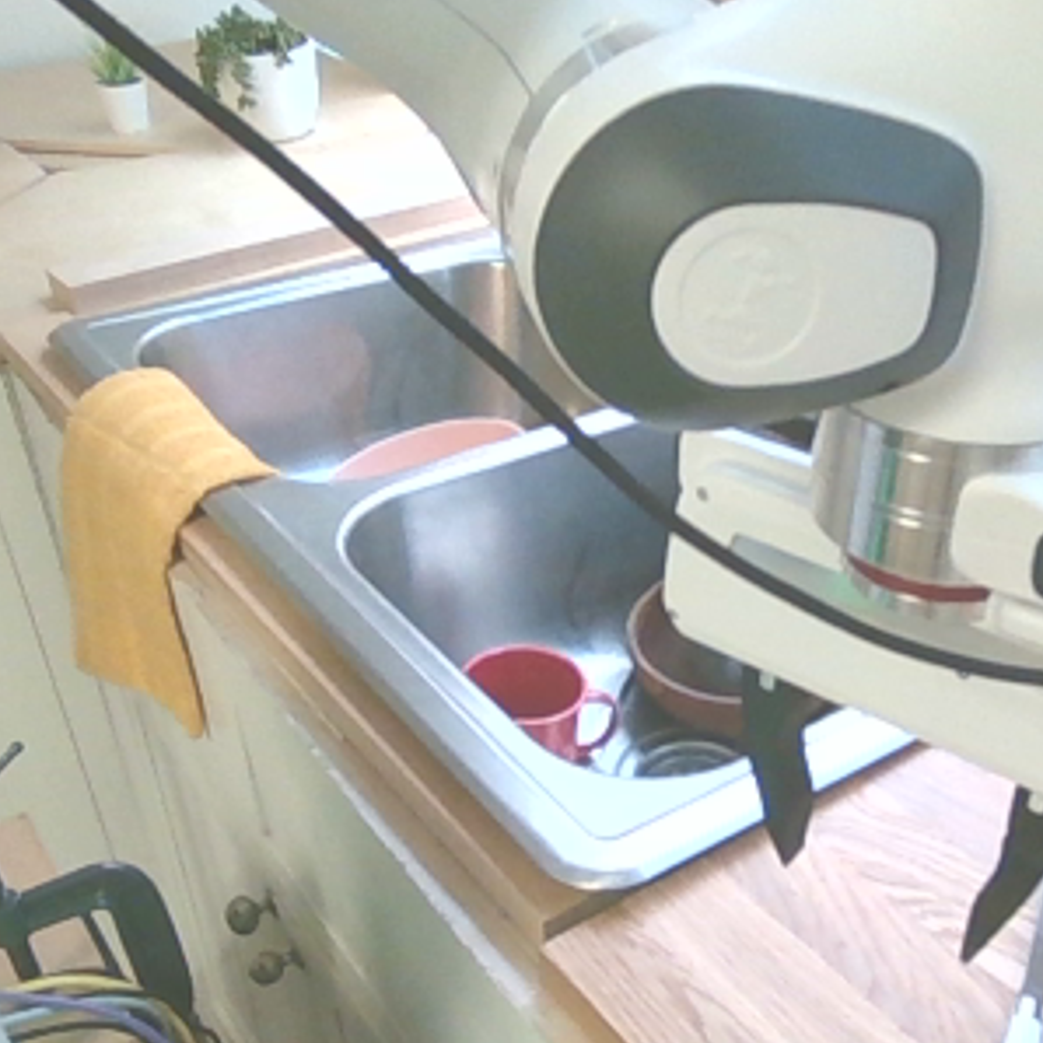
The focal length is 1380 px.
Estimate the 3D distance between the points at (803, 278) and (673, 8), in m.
0.095
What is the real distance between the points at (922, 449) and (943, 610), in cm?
7.2
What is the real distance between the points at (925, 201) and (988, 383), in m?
0.067
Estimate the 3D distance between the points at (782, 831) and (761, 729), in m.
0.046
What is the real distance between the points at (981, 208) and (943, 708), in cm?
17.7
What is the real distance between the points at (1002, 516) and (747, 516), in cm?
10.8
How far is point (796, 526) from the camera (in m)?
0.461
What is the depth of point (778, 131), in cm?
31.2
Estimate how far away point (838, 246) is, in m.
0.322
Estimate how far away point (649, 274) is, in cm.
31.9
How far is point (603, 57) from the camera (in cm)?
34.0
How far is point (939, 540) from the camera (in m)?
0.401
